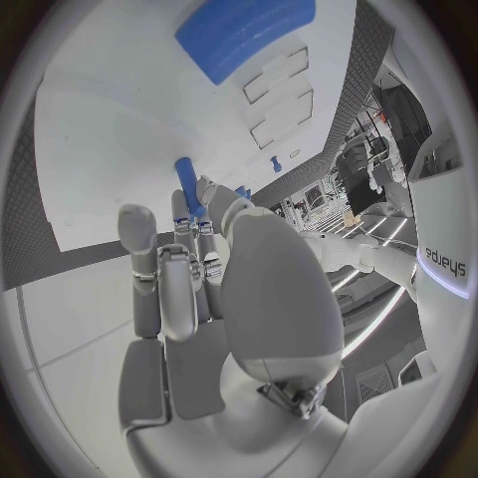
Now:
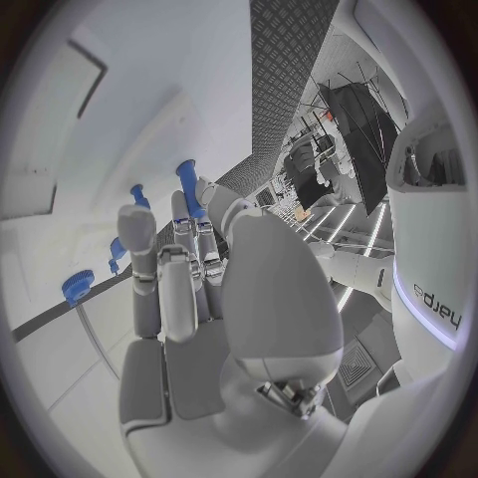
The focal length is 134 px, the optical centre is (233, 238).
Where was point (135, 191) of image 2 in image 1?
[274, 158]
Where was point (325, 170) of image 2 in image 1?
[378, 175]
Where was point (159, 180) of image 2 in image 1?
[281, 156]
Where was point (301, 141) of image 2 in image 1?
[354, 141]
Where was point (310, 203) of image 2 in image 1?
[360, 209]
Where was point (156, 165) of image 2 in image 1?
[287, 148]
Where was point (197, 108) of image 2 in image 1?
[312, 126]
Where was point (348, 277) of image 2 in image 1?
[385, 268]
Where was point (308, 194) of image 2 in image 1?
[359, 199]
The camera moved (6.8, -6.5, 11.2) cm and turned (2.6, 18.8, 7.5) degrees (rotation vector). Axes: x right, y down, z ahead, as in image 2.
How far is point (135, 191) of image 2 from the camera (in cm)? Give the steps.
Same point in image 1: (274, 158)
Lens distortion: too large to triangulate
Estimated depth ≈ 9.4 cm
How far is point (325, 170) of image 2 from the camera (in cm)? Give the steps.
Same point in image 1: (378, 175)
Lens distortion: too large to triangulate
Estimated depth ≈ 201.4 cm
